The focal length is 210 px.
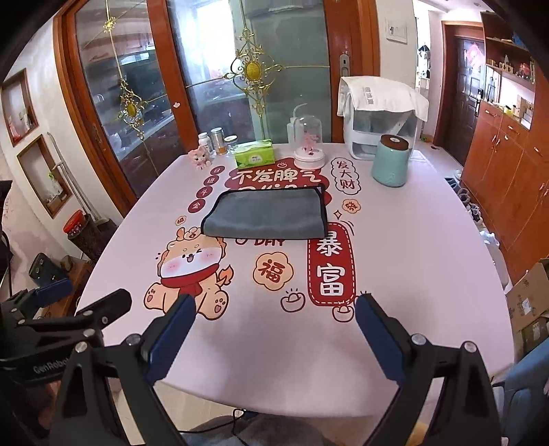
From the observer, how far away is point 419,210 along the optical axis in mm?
481

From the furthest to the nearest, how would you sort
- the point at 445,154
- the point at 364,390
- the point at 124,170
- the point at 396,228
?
1. the point at 445,154
2. the point at 124,170
3. the point at 396,228
4. the point at 364,390

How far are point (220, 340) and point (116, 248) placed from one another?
0.47 m

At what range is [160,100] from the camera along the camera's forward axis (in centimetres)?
75.5

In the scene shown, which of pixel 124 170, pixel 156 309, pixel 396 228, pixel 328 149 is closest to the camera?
pixel 156 309

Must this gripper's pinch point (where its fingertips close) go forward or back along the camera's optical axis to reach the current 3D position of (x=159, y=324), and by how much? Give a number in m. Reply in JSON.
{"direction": "back", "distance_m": 0.047}

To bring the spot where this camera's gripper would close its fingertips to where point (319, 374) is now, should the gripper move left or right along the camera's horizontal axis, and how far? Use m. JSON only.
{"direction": "right", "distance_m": 0.068}

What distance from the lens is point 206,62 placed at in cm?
60.3

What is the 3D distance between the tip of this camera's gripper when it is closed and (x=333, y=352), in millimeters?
244

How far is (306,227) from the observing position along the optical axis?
0.46m

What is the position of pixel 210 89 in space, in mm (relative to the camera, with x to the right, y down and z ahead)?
(-272, -616, 694)

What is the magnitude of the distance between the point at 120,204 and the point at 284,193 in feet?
4.37

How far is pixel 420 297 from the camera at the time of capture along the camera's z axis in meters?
0.33

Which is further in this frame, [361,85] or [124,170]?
[124,170]

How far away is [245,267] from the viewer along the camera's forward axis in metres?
0.43

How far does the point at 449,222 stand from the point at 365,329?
0.56 meters

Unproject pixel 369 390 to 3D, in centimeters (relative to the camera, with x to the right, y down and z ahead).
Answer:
(14.8, 24.3, 23.9)

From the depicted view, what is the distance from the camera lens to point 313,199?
0.53 m

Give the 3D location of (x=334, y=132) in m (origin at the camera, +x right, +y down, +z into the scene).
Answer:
(0.252, -0.441, 0.791)

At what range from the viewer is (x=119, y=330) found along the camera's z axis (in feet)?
1.12

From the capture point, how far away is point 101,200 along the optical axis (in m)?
1.20

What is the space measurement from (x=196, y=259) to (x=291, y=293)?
233 millimetres

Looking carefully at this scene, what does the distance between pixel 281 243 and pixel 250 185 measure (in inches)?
10.18

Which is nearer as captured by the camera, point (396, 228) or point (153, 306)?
point (153, 306)

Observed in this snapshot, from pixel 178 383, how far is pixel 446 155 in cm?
356.4

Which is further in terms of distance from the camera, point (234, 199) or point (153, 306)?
point (234, 199)

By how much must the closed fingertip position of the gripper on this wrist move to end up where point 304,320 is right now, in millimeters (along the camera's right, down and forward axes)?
(49, 110, 212)
